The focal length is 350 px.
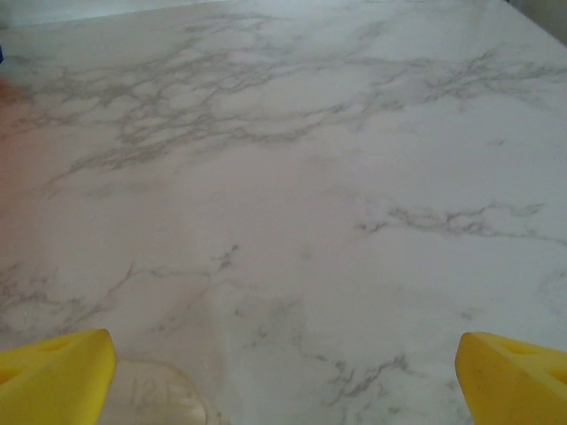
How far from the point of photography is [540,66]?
26.0cm

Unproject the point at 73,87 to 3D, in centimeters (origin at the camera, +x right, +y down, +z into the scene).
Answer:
(-18.2, -11.1, 29.9)

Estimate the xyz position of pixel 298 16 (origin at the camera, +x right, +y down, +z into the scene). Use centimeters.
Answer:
(1.5, -20.3, 35.3)

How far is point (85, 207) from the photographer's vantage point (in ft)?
0.68

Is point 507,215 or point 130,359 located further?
point 507,215

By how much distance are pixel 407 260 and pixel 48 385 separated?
0.476 feet

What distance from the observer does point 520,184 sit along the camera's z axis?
0.19 metres

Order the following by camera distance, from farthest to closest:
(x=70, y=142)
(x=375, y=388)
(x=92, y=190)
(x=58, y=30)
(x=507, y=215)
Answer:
(x=58, y=30)
(x=70, y=142)
(x=92, y=190)
(x=507, y=215)
(x=375, y=388)

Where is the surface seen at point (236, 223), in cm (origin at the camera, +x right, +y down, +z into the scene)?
(-2.5, 0.4, 19.0)

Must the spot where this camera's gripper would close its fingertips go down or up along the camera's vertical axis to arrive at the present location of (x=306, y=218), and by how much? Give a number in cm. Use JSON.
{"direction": "up", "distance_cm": 3.4}

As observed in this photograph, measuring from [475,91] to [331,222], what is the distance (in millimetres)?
158

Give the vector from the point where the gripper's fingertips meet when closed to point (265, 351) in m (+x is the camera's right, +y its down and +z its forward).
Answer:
(-0.008, 0.021, 0.052)

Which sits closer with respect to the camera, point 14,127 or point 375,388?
point 375,388

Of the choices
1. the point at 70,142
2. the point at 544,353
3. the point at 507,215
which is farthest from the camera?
the point at 70,142

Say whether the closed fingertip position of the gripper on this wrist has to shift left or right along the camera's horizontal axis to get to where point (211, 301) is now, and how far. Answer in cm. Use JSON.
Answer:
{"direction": "left", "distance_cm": 3.4}

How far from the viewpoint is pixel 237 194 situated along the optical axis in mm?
203

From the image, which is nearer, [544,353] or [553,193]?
[544,353]

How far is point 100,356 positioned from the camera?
88 mm

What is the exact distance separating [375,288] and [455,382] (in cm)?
4.8

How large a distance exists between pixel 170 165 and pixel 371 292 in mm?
147

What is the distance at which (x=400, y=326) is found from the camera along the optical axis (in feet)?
0.48

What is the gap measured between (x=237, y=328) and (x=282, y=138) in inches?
5.10

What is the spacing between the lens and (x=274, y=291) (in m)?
0.16

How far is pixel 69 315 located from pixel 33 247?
5.5 centimetres

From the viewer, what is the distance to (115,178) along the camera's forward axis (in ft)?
0.72

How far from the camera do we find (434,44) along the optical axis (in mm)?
294

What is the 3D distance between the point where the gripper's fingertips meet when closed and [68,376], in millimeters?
51
